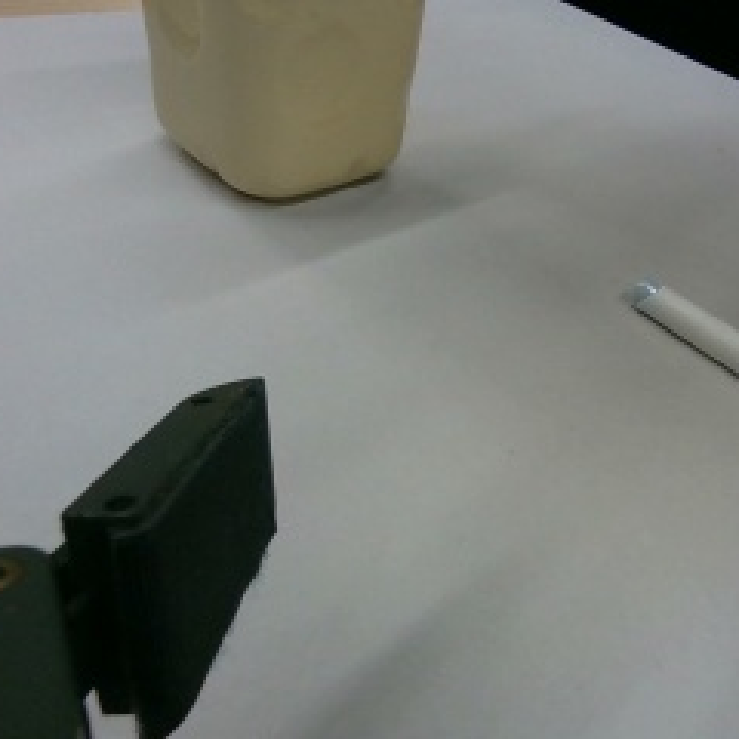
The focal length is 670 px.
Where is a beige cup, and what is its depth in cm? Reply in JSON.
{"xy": [278, 72], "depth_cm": 22.0}
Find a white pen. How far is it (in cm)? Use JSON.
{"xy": [700, 331], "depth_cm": 24.1}
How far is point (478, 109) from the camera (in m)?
0.381
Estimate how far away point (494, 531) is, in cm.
17.1
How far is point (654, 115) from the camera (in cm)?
43.2
